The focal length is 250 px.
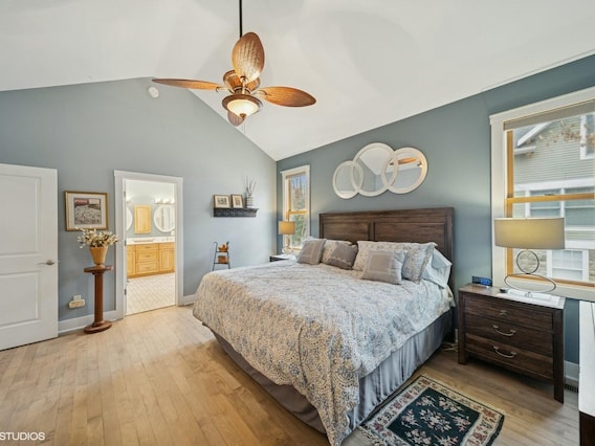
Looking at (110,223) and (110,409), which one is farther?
(110,223)

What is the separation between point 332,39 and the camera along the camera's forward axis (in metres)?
2.59

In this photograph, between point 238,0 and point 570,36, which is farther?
point 238,0

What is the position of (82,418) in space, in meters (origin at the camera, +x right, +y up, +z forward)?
(-1.54, -1.39, 1.77)

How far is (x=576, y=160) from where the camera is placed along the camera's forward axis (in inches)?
88.4

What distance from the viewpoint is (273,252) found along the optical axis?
5601 mm

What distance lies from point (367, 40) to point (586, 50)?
1.78 m

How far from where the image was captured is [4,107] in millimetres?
2806

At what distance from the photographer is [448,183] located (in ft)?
9.83

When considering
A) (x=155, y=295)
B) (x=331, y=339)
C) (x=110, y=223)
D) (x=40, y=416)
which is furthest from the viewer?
(x=155, y=295)

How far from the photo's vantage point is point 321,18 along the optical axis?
7.97 feet

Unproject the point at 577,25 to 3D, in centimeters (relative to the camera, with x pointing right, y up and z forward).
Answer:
(216, 152, 198)

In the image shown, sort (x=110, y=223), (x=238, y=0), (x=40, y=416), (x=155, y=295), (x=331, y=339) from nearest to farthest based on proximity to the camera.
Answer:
(x=331, y=339) < (x=40, y=416) < (x=238, y=0) < (x=110, y=223) < (x=155, y=295)

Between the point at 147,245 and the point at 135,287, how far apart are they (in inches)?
53.5

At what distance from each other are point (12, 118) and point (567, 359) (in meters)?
6.20

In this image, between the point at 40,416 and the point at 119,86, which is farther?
the point at 119,86

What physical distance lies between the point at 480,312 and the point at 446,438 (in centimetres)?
112

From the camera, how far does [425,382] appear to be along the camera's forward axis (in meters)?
2.18

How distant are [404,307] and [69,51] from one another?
410 cm

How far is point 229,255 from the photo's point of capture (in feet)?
15.7

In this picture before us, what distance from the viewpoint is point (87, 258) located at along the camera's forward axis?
11.1ft

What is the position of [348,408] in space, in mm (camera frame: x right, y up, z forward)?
(286, -1052, 1429)

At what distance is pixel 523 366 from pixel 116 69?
5346 mm
